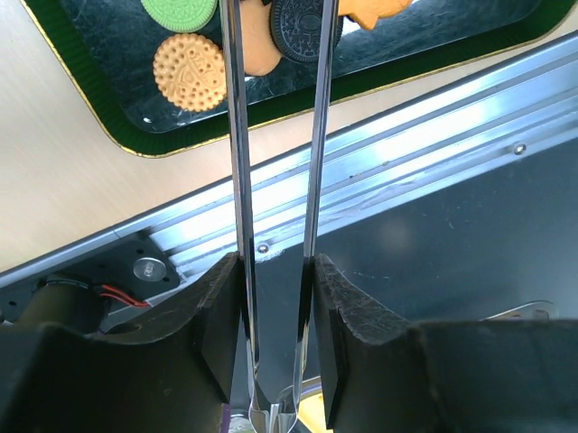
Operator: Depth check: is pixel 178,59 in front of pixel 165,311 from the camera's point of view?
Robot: nope
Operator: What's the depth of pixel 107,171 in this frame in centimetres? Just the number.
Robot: 27.1
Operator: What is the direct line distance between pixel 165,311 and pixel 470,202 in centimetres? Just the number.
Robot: 31.8
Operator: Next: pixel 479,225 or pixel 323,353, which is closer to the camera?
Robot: pixel 323,353
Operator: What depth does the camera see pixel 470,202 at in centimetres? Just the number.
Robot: 33.1
